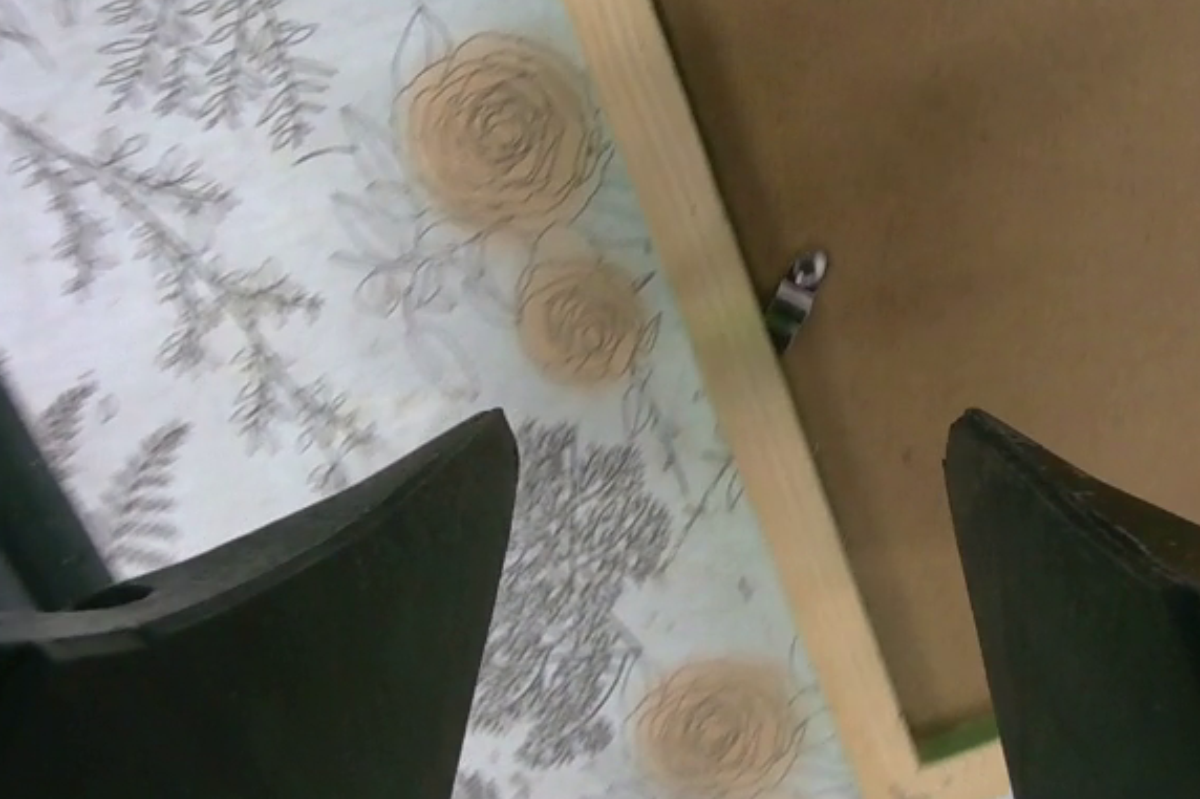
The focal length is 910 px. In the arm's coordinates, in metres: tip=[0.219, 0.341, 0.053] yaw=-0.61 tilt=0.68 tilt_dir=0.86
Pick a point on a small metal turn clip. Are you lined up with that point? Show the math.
Small metal turn clip: at (787, 309)
Going straight down, the gripper lands at: (716, 382)
Offset right in the image ≈ 0.015 m
Offset up in the image ≈ 0.014 m
Image right, in the arm's axes = (cos(yaw), sin(yaw)) = (cos(-0.61), sin(-0.61)) = (0.820, -0.573)
Image up, in the arm's axes = (-sin(yaw), cos(yaw)) = (0.573, 0.820)
Move = offset right × image right + offset up × image up = 0.015 × (0.820, -0.573) + 0.014 × (0.573, 0.820) = (0.020, 0.003) m
New position = tip + move = (0.219, 0.341) + (0.020, 0.003) = (0.239, 0.344) m
Distance to move = √(0.020² + 0.003²) = 0.02022 m
Lined up (within 0.02 m)? 0.02022 ≥ 0.02, so no
